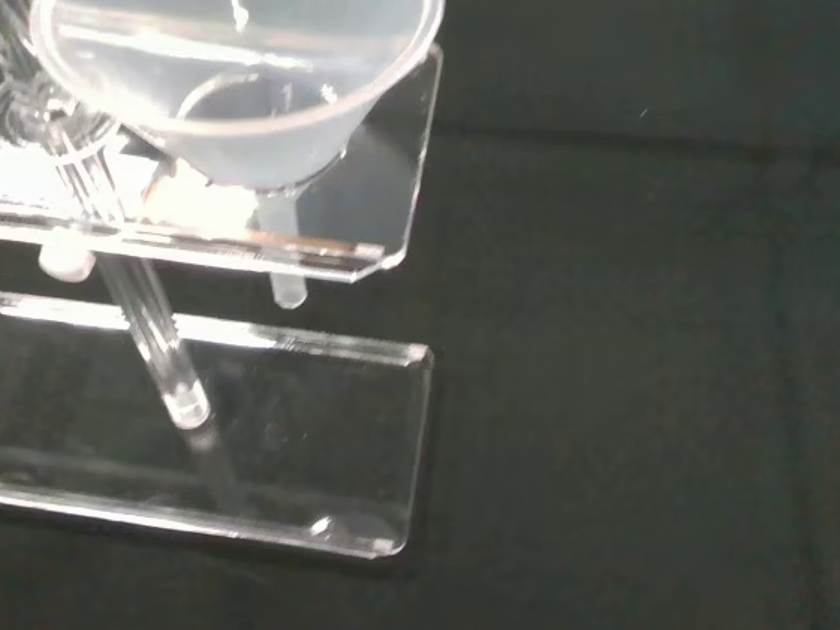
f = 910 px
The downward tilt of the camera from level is 56°.
